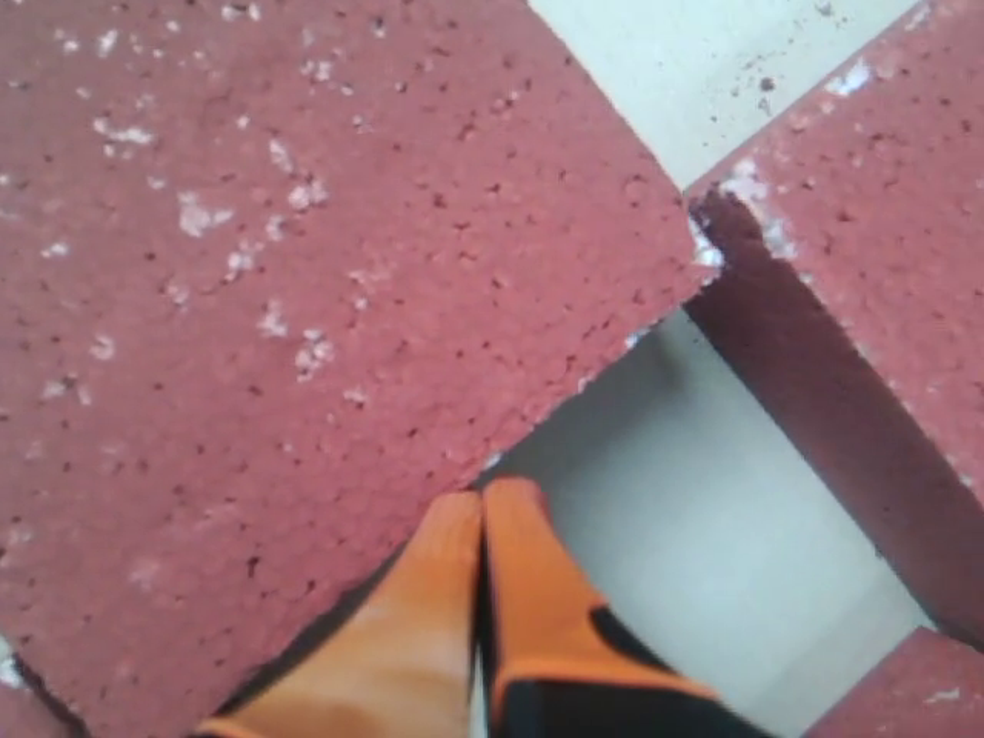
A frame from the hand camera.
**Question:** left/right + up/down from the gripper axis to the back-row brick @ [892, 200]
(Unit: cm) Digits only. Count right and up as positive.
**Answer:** 6.7, 4.9

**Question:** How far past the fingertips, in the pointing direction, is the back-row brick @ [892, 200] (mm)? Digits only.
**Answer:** 23

